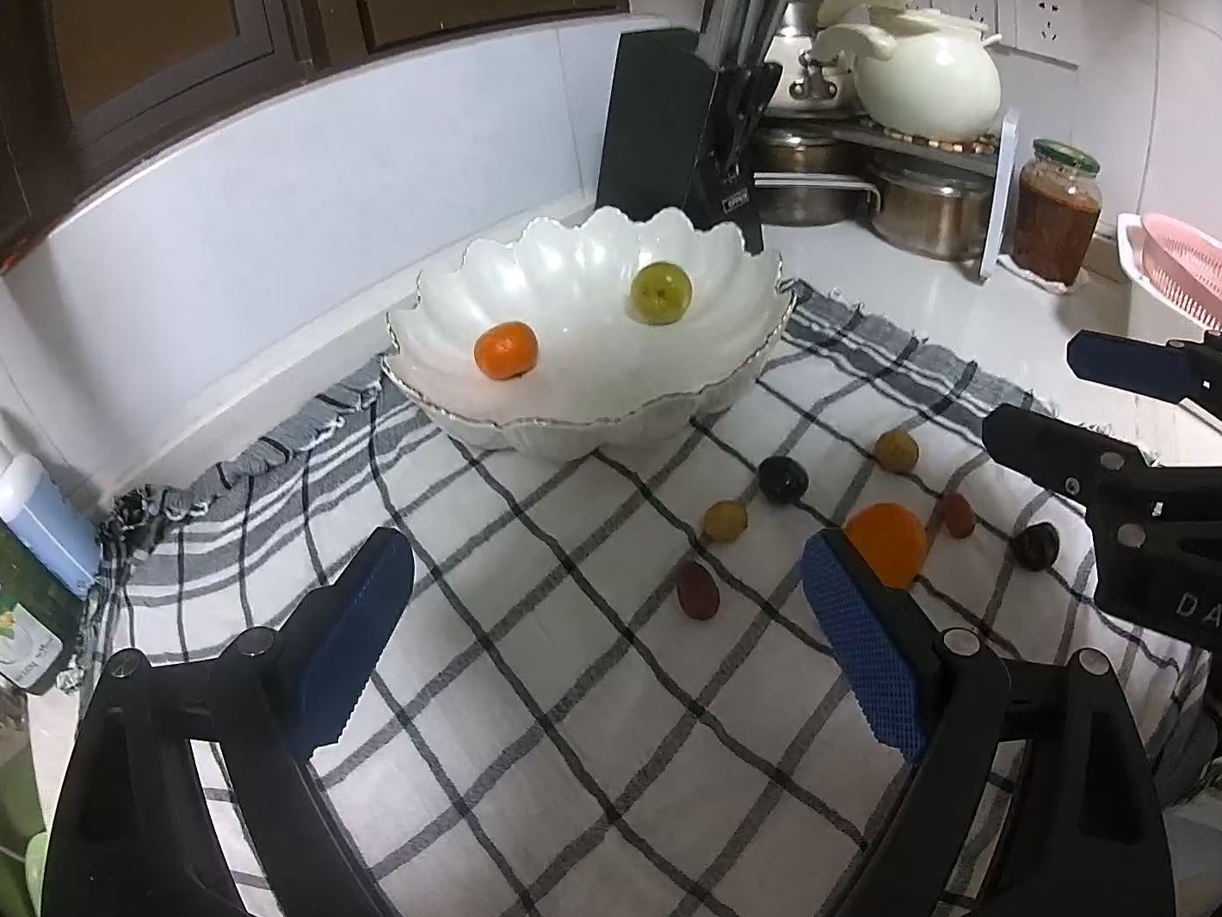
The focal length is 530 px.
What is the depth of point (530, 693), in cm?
21.4
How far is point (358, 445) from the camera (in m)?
0.365
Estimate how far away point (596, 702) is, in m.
0.208
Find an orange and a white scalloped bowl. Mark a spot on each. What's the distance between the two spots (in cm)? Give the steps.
Orange: pixel (506, 352), depth ~ 36.9 cm
White scalloped bowl: pixel (611, 380), depth ~ 37.6 cm
Gap in the image plane ~ 7.6 cm
Depth gap = 37.6 - 36.9 = 0.7 cm
Straight-line distance = sqrt(gap in the image plane**2 + depth gap**2) = sqrt(7.6**2 + 0.7**2) = 7.6 cm
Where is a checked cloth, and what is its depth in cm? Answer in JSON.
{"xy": [553, 745], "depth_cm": 19.3}
